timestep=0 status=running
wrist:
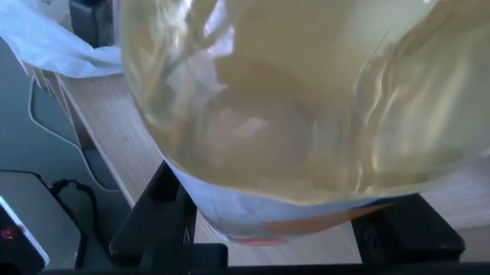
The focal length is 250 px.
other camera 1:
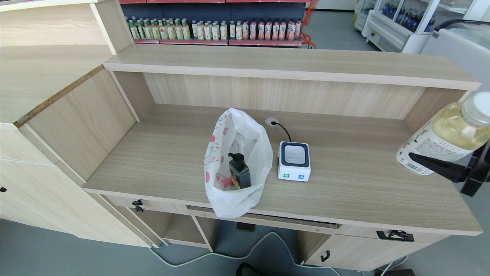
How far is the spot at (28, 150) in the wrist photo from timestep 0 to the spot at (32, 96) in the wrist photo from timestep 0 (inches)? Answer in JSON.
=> {"estimate_in": 10.4}
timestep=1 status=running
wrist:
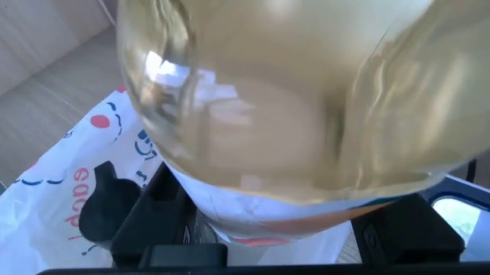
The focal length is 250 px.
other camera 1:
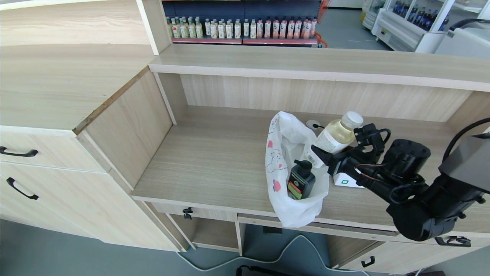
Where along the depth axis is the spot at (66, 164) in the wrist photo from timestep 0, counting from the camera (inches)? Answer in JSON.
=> {"estimate_in": 37.9}
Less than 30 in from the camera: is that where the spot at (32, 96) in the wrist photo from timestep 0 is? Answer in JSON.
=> {"estimate": false}
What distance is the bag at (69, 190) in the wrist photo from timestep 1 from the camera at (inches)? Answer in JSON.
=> {"estimate_in": 7.1}
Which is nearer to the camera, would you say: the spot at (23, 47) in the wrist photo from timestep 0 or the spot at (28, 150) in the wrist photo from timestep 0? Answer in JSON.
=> {"estimate": "spot at (23, 47) in the wrist photo from timestep 0"}
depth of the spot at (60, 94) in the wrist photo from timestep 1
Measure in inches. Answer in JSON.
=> {"estimate_in": 17.4}
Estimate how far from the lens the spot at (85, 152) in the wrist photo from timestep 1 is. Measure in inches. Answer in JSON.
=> {"estimate_in": 6.8}
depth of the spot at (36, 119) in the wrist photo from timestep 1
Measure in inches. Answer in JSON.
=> {"estimate_in": 15.9}
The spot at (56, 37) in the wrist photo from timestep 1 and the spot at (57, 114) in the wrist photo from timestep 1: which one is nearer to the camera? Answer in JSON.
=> {"estimate": "spot at (57, 114) in the wrist photo from timestep 1"}
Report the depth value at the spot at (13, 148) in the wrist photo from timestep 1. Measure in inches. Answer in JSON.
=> {"estimate_in": 14.4}
